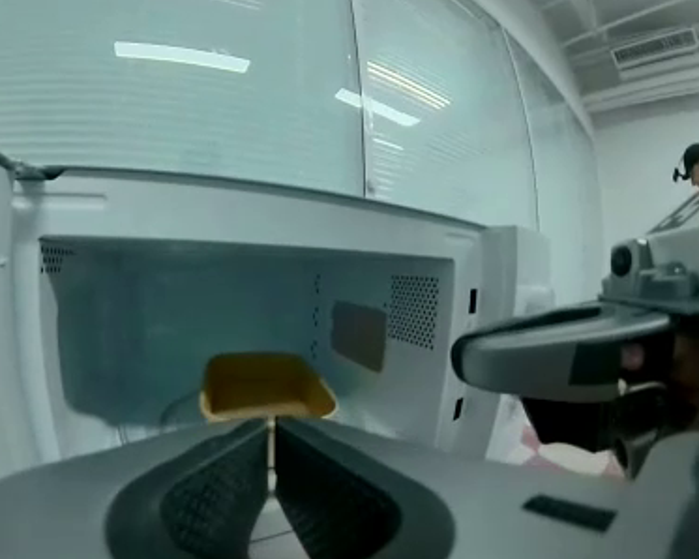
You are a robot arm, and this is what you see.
Depth to point [443, 64], please. Report lengths in mm.
920 millimetres or so.

How do point [370, 203] and point [210, 98] compare, which is closer to the camera?
Point [370, 203] is in front.

If you stretched a string from point [443, 64] straight to point [377, 370], how long would it be? Report lengths in mm.
Straight line: 1118 millimetres.

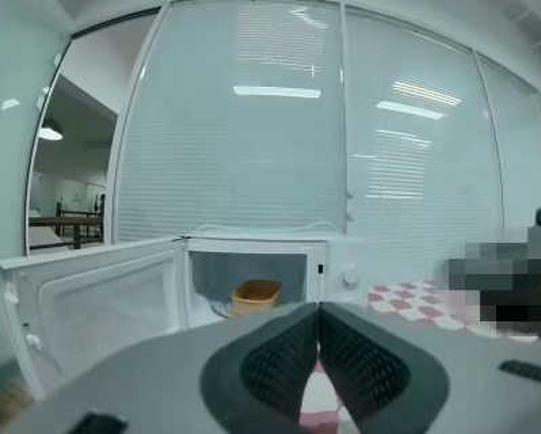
Depth to point [446, 106], please. Report lengths in mm.
819 millimetres or so.

How do point [247, 248] and point [457, 376] compare, which is closer to the camera?
Point [457, 376] is in front.

If you stretched a string from point [183, 33] straight to point [247, 248], how long would it be? Report lengths in mm.
Straight line: 1259 millimetres.

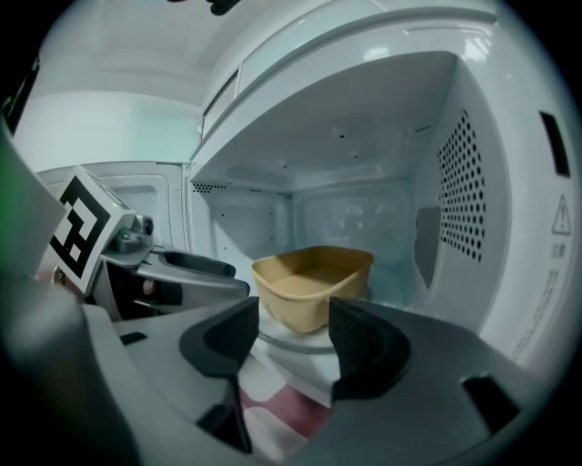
Depth to point [236, 112], please. Report lengths in mm.
82 millimetres or so.

How do point [199, 231] and point [274, 224] compare, which is closer to the camera?
Point [199, 231] is in front.

If you stretched a string from point [271, 217] straight to point [199, 231], how long would it be? Report lengths in mm.
Straight line: 182 millimetres.

